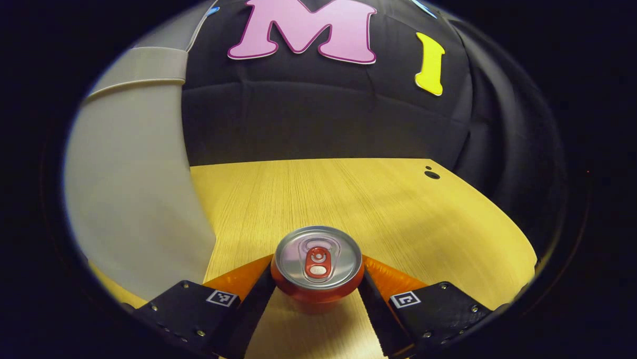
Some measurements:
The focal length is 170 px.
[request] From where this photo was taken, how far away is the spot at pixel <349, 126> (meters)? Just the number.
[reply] 0.444
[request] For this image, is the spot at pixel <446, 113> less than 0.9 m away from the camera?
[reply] yep
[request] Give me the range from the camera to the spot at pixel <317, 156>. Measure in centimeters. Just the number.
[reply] 49.1
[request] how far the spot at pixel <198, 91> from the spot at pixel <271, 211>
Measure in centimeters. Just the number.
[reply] 36.8
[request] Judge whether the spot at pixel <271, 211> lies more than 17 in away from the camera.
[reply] nope
